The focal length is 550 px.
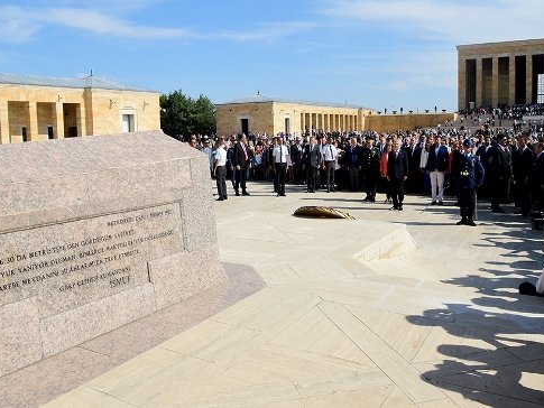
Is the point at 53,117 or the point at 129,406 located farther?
the point at 53,117

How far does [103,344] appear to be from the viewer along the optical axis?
180 inches

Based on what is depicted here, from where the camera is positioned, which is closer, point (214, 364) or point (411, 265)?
point (214, 364)

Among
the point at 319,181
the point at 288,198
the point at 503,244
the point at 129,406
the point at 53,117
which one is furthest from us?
the point at 53,117

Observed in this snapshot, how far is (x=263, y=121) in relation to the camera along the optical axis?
4814 centimetres

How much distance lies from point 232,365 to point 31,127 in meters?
33.1

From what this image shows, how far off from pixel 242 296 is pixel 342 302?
3.43 ft

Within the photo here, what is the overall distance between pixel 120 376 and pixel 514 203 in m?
14.2

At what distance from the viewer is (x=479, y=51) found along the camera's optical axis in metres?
65.6

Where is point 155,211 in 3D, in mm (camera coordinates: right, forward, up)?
(-1147, 5382, -72)

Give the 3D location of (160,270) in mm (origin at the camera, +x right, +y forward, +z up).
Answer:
(-1098, 5412, -661)

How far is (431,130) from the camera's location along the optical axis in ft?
160

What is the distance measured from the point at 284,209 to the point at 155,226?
828 cm

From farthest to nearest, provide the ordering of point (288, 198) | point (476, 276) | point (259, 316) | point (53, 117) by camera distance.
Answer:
point (53, 117)
point (288, 198)
point (476, 276)
point (259, 316)

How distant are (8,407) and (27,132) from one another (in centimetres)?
3338

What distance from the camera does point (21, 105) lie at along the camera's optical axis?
33.6 m

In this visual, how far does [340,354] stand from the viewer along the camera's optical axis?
13.9ft

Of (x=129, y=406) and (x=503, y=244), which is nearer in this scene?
(x=129, y=406)

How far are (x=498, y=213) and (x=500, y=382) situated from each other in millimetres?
10848

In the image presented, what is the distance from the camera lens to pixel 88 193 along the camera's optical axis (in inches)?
185

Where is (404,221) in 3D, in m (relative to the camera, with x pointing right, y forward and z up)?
(3.04, 12.46, -0.40)

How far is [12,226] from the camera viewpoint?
4128mm

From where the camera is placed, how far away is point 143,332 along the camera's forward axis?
4807 millimetres
